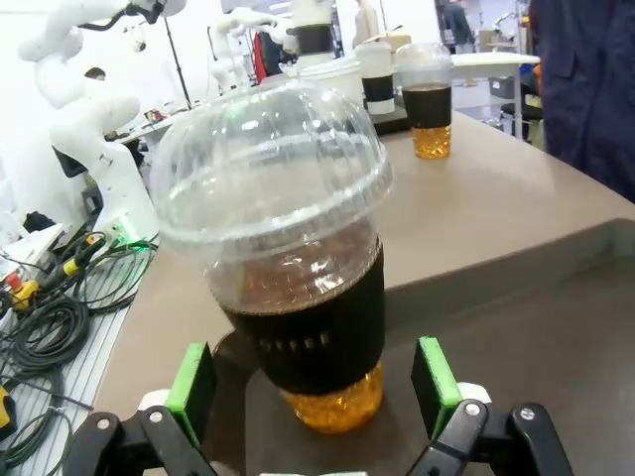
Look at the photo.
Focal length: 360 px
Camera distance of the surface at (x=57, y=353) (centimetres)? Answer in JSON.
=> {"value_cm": 50.1}
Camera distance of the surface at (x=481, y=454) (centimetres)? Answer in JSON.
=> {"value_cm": 8.7}
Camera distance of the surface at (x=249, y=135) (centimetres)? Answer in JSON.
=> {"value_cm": 10.3}
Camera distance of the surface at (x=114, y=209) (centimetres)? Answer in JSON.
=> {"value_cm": 77.1}
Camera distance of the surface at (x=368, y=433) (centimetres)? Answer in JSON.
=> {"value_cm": 18.8}
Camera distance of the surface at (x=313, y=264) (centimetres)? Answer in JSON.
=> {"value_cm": 11.4}
